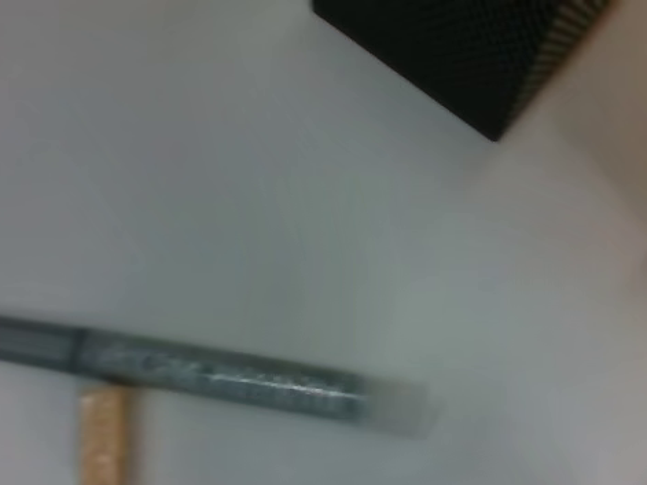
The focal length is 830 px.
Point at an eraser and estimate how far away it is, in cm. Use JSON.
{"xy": [105, 445], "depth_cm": 22.1}
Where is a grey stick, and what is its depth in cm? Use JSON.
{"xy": [201, 375], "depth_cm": 23.1}
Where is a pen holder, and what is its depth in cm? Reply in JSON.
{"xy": [474, 41], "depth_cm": 20.6}
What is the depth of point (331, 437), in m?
0.24
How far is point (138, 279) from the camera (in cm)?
24.7
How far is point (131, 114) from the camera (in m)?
0.26
